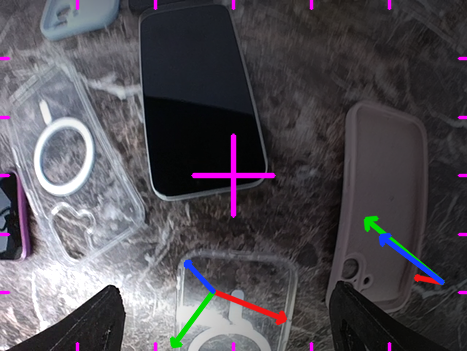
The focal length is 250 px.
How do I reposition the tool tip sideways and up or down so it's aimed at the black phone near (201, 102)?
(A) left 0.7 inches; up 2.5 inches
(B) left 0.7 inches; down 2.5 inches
A

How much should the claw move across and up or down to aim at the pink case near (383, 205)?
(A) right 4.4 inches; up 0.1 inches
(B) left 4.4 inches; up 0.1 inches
A

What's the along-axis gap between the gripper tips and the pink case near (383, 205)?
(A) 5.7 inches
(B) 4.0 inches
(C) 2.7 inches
C

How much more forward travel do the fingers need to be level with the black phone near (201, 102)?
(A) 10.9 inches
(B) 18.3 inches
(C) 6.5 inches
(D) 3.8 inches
D

